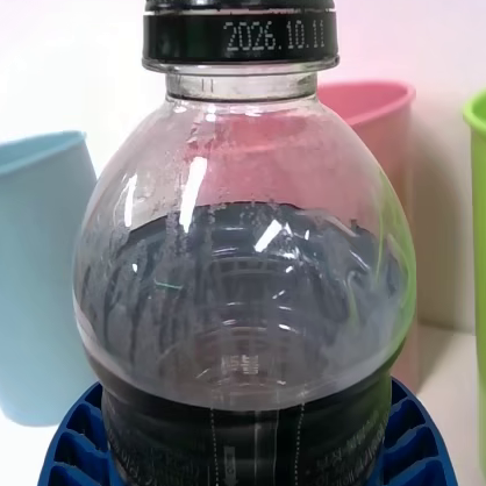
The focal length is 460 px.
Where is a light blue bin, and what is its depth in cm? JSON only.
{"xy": [27, 215], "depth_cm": 32.8}
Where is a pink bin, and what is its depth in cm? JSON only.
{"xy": [383, 116], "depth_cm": 24.1}
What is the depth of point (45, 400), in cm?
38.1
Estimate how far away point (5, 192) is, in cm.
31.5
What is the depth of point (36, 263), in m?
0.34
